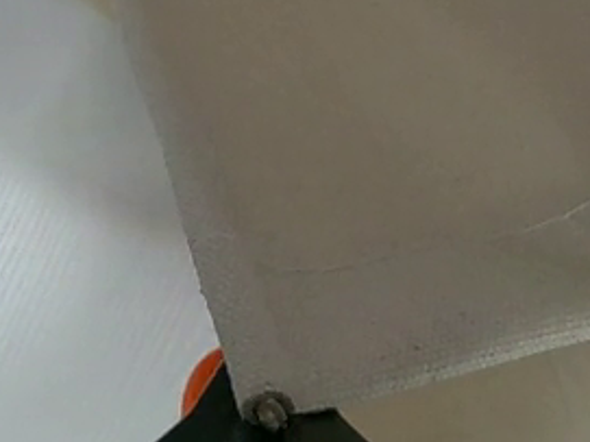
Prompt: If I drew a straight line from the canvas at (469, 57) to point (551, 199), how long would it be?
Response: 3.4cm

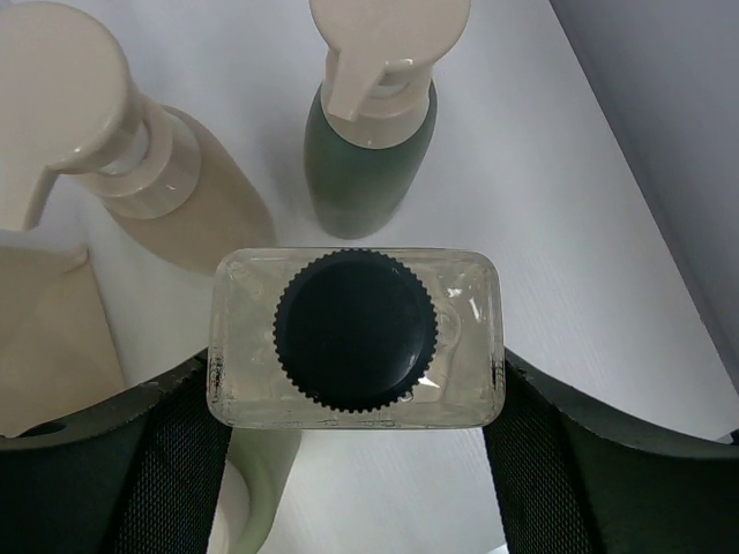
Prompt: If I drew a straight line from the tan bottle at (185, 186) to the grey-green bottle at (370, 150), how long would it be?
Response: 7.8cm

